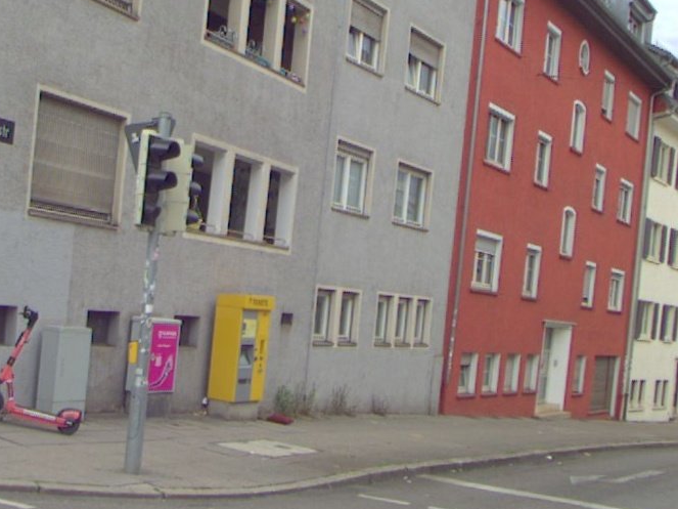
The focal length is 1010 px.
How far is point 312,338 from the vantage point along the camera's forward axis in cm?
1860

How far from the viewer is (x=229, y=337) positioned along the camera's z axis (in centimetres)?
1498

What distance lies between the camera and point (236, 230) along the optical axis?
54.6 feet

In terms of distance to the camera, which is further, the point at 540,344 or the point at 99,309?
the point at 540,344

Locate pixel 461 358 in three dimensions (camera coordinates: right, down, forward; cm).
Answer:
(288, 246, 2514)

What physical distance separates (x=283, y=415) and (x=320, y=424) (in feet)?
2.26

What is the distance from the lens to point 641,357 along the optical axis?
40958 millimetres

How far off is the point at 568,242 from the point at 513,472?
17.0 meters

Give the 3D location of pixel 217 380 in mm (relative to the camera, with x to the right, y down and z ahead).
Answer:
(-1832, 1823, 15016)

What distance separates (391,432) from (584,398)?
18055 millimetres

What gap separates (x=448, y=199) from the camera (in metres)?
23.7

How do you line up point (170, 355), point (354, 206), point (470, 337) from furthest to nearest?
1. point (470, 337)
2. point (354, 206)
3. point (170, 355)

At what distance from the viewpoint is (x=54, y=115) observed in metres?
11.8

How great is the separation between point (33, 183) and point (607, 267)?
27620 mm

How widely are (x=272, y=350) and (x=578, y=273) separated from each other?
59.3 feet

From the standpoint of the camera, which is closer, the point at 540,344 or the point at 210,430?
the point at 210,430

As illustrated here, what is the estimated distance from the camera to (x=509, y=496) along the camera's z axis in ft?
42.0

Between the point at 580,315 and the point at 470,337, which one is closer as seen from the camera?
the point at 470,337

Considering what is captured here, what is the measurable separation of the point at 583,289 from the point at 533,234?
5556 millimetres

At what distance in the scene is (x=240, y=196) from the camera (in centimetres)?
1660

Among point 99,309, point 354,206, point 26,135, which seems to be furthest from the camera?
point 354,206

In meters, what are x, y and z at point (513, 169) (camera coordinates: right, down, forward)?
(4.38, -2.07, 27.17)

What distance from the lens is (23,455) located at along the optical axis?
9.35 meters
